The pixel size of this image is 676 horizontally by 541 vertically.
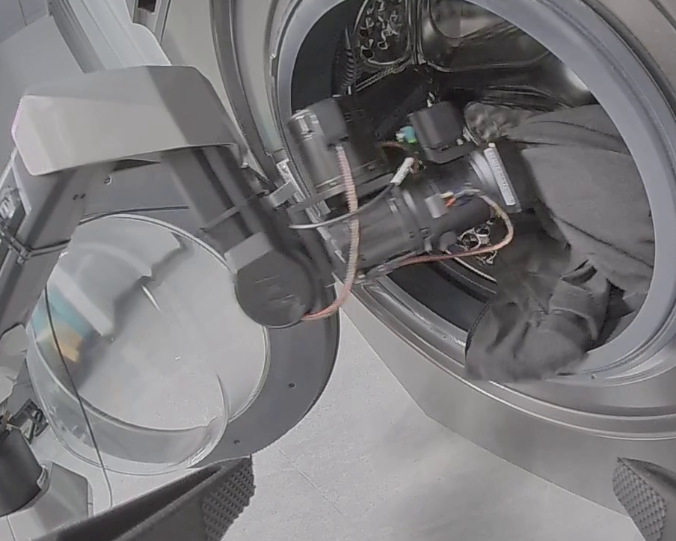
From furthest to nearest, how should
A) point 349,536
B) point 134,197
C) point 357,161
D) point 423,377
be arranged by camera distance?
point 349,536 → point 423,377 → point 134,197 → point 357,161

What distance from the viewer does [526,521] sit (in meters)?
0.440

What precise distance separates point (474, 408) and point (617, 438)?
0.726ft

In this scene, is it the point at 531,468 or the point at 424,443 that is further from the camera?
the point at 424,443

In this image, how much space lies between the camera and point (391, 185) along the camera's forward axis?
25.1cm

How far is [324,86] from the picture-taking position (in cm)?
30.2

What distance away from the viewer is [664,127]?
101 mm

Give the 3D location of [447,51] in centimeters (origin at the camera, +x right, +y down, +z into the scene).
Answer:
(14.1, -30.5, 47.7)

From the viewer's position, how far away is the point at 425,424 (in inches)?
27.41

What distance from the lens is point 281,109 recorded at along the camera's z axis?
0.982 feet

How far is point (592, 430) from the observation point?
27.5 cm

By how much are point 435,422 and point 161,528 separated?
69.6cm

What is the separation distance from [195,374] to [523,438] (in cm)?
40.6

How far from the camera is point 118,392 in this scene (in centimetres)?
46.6

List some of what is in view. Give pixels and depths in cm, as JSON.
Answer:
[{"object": "door", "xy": [154, 351], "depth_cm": 44.5}]

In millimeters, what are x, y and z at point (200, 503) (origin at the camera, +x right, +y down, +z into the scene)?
(-32, 51, 79)

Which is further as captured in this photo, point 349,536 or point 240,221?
point 349,536
